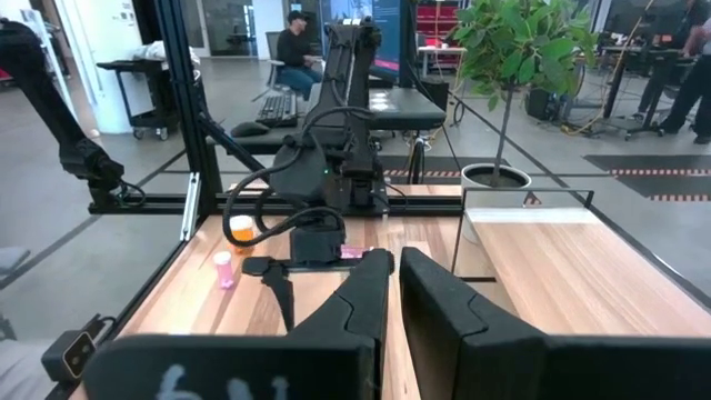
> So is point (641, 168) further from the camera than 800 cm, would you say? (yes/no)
no
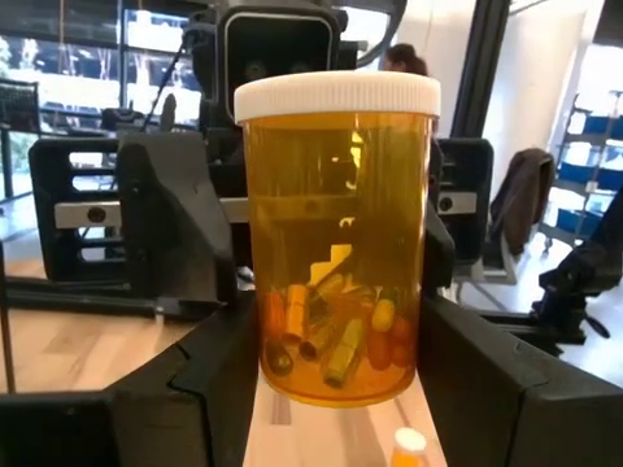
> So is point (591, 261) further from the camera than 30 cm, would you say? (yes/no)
yes
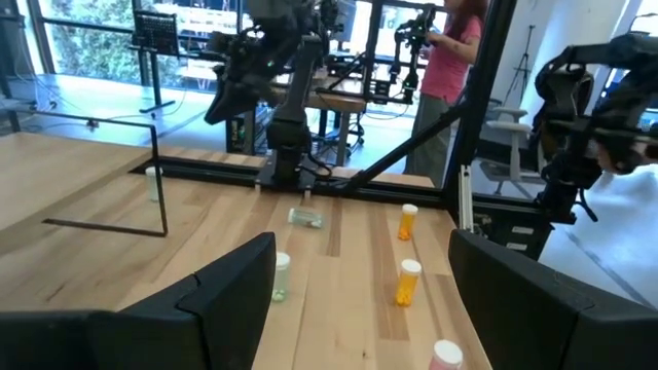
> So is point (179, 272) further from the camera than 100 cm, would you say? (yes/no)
no
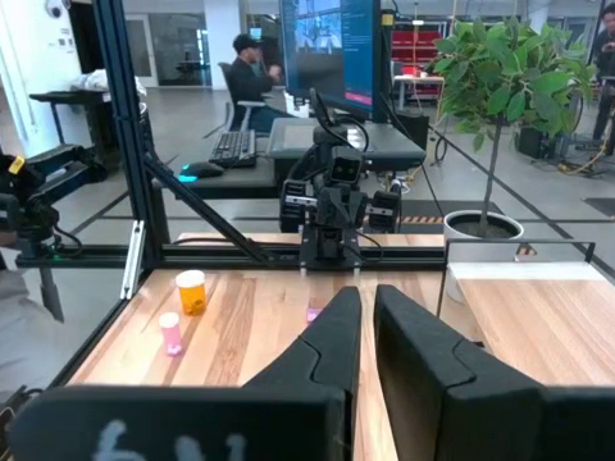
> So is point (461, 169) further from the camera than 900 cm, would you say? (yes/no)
no
